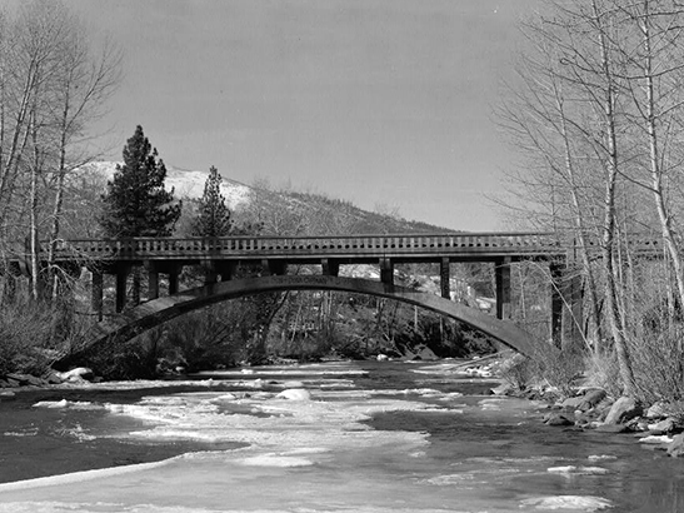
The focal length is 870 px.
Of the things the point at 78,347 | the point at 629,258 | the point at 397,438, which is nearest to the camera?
the point at 397,438

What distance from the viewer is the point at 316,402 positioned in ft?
72.9

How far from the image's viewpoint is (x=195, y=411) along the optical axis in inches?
759

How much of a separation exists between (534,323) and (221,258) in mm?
13646

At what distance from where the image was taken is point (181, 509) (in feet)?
26.4

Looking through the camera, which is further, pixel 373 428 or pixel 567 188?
pixel 567 188

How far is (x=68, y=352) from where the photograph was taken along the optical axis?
1295 inches

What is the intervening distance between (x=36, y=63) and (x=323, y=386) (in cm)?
1553

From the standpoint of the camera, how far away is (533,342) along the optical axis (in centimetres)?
3219

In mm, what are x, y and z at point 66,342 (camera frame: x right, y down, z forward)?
(-10480, 3263, 33174)

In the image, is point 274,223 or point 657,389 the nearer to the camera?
point 657,389

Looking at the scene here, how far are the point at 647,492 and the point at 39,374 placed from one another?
23.7 meters

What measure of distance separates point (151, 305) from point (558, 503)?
30400 mm

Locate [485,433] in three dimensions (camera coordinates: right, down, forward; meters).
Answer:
(2.53, 3.12, 15.39)

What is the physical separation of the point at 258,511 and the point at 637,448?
710 cm

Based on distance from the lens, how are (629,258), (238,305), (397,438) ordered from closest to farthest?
(397,438) < (629,258) < (238,305)

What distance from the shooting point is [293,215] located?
226 ft

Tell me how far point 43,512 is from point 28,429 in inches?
322

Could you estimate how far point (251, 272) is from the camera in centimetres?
5368

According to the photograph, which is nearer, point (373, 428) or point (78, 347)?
point (373, 428)

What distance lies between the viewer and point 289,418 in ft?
58.2

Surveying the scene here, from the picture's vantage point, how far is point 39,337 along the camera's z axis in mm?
29723

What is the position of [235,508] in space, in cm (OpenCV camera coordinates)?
(-100, 236, 817)
